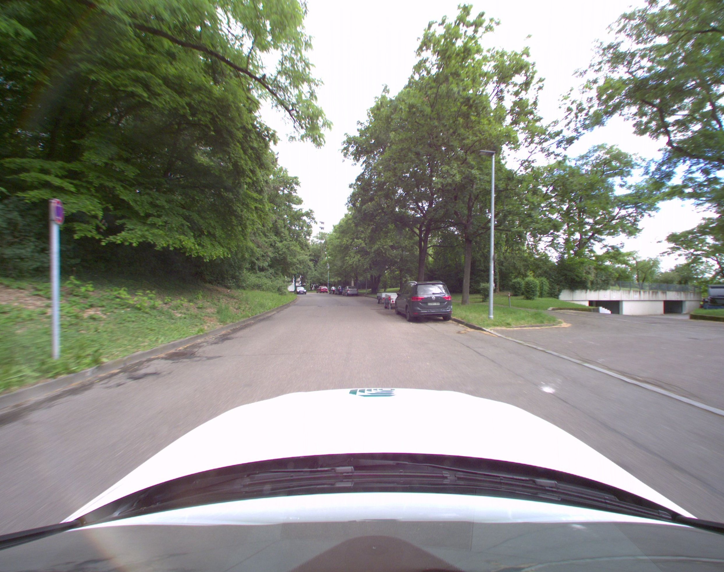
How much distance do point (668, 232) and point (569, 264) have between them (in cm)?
786

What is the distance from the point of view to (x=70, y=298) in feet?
23.3

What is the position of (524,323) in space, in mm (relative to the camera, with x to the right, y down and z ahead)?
(5441, 1249, 9347)

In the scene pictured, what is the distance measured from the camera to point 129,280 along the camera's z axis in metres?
11.1

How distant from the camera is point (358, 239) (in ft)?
130

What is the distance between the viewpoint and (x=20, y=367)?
13.8 ft

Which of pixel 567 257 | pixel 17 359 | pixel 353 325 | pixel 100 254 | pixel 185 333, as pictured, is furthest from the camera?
pixel 567 257

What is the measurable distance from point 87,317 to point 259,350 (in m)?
3.99

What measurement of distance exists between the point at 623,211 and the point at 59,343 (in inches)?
1824

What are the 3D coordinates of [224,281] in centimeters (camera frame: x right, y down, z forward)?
(-883, -32, 1828)

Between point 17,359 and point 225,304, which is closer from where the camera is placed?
point 17,359

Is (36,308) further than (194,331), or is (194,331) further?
(194,331)

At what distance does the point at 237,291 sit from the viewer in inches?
721

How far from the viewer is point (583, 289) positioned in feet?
95.7

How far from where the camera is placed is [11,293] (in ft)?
20.6

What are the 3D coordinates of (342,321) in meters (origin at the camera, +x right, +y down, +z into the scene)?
(-0.80, 1.43, 11.69)

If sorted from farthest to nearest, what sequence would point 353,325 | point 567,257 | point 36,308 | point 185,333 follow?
point 567,257, point 353,325, point 185,333, point 36,308

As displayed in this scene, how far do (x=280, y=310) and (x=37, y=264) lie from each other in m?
10.7

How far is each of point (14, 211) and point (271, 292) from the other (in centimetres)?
2041

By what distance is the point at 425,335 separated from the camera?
8311 millimetres

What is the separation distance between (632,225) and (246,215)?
35183 millimetres

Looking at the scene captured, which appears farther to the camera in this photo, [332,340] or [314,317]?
[314,317]

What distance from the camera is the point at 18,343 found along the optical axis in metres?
4.29
